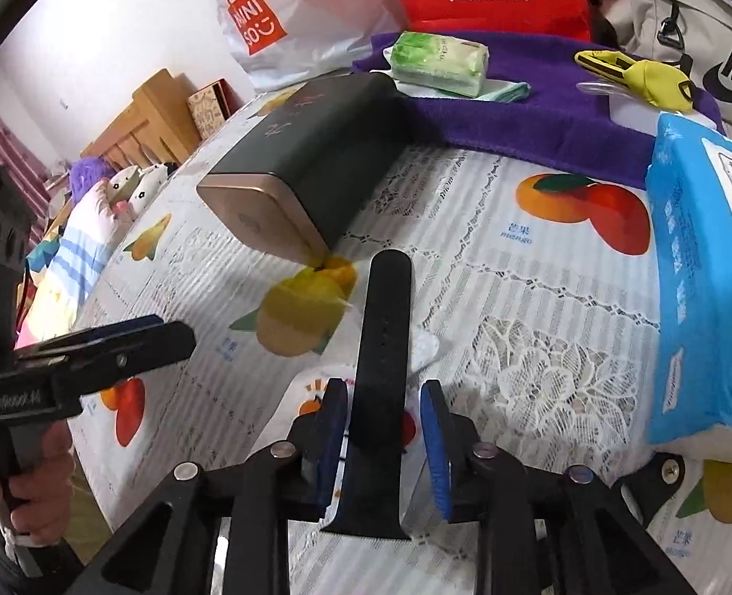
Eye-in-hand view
Report the depth value at the surface at (339, 112). Give it in cm. Return JSON. Answer: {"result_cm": 15.4}
Would you say the surface at (230, 75) or the surface at (357, 262) is farther from the camera? Return JSON. Answer: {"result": "surface at (230, 75)"}
From where this photo was taken, how far away is the surface at (579, 455)? Give it in cm. Return JSON. Answer: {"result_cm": 9.1}
